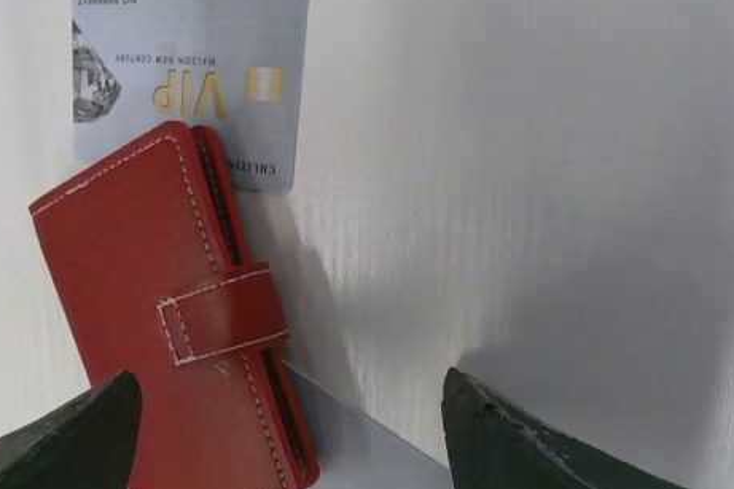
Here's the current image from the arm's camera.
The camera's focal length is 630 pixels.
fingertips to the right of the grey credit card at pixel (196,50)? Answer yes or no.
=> Yes.
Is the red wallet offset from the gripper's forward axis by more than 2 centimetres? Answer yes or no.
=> Yes.
